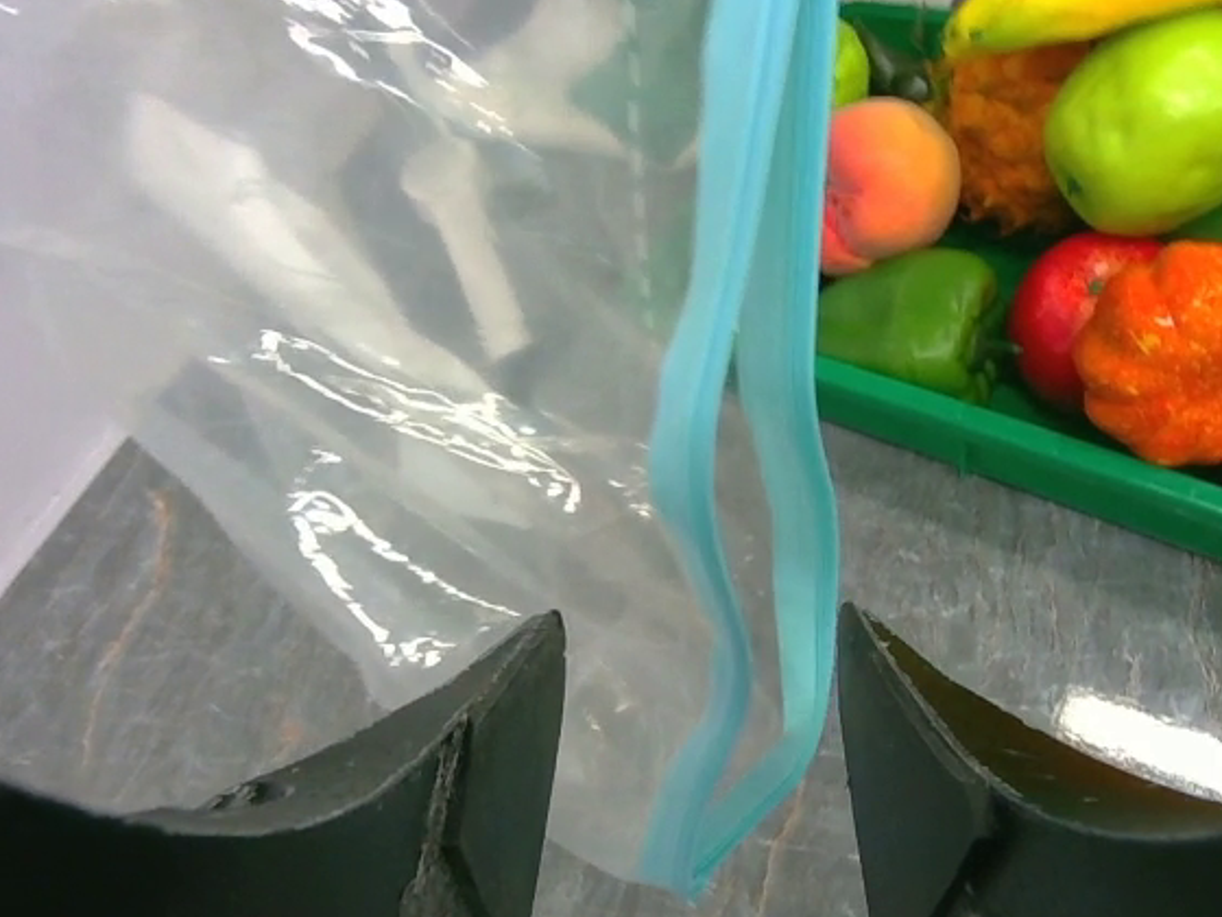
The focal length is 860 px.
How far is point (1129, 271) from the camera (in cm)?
30.3
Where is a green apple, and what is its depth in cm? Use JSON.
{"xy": [854, 68], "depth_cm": 40.4}
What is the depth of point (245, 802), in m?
0.073
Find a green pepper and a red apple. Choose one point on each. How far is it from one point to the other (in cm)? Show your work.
Green pepper: pixel (906, 319), depth ≈ 37.1 cm
Red apple: pixel (1057, 293), depth ≈ 35.6 cm
Gap across the image ≈ 6.0 cm
Depth gap = 37.1 - 35.6 = 1.5 cm
Total distance = √(gap across the image² + depth gap²) = √(6.0² + 1.5²) = 6.2 cm
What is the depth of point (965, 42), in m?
0.326
